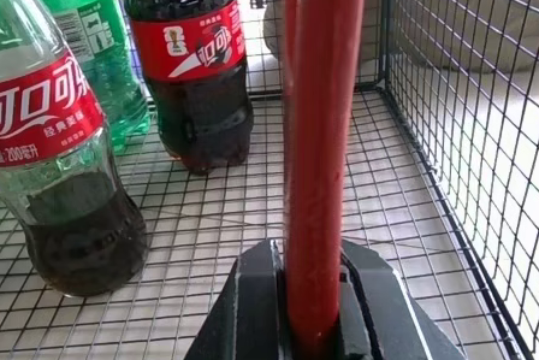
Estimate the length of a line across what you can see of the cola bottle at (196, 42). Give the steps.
Real size ≈ 6.0 cm
Edges: (138, 54), (243, 34)
Apparent size = √((243 - 138)² + (54 - 34)²) = 107 px
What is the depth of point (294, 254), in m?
0.062
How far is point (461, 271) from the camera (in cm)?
22.2
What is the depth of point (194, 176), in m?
0.314
